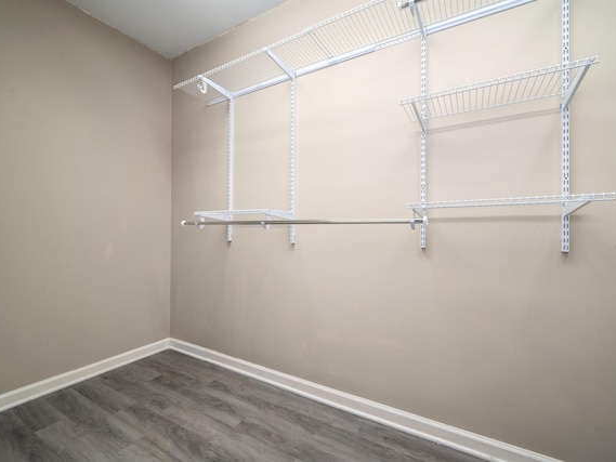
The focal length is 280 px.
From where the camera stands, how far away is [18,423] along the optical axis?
1.59m

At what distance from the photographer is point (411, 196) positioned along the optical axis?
1.49 m

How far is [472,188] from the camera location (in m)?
1.35

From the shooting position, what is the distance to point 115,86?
7.35 feet

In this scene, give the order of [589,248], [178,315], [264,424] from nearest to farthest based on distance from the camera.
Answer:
[589,248], [264,424], [178,315]

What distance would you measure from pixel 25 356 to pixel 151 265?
36.3 inches

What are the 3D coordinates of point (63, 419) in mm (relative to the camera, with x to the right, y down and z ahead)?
(-1380, 1065, 1624)

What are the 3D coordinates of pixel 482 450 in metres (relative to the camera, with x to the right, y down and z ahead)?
(0.84, 1.05, 1.30)

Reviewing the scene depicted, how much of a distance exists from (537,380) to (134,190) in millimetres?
2899

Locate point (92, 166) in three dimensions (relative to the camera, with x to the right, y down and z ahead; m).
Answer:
(-1.59, -0.48, 2.11)

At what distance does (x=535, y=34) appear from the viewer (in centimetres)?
122

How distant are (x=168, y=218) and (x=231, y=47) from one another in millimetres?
1547

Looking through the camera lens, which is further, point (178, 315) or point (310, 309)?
point (178, 315)

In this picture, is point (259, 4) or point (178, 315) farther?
point (178, 315)

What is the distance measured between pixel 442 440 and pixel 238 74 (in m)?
2.52

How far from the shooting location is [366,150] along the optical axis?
1.63 metres

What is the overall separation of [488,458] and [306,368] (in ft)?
3.38

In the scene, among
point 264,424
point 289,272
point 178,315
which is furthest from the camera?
point 178,315

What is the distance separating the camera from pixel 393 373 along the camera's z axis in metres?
1.54

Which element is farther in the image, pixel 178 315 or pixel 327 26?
pixel 178 315

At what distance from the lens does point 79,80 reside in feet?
6.72

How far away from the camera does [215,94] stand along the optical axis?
2.24m

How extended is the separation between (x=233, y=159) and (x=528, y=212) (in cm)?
192
